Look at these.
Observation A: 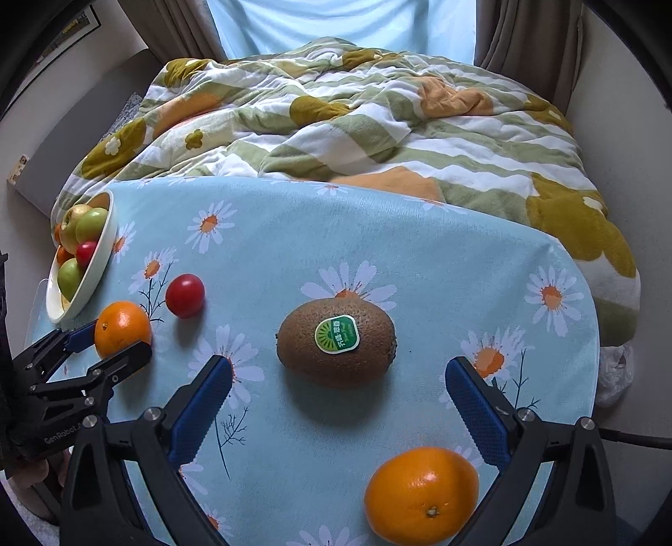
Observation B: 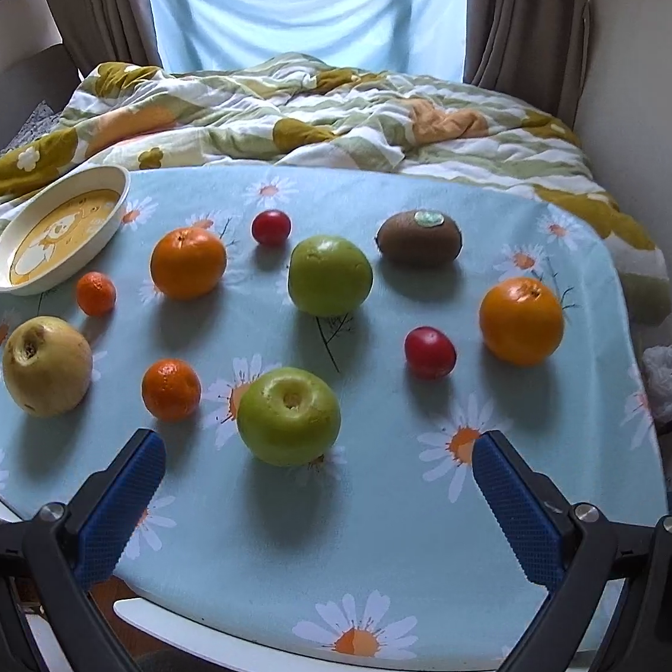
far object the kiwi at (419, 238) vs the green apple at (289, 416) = kiwi
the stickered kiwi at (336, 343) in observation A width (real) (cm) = 6.3
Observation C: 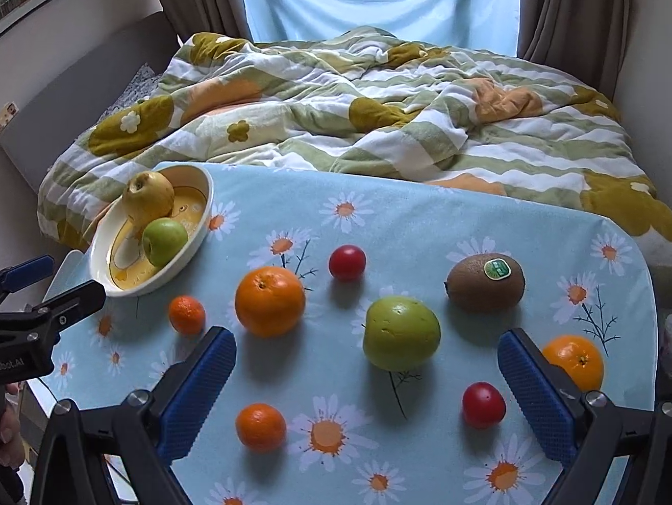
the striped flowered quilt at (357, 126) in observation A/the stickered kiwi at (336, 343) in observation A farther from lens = striped flowered quilt
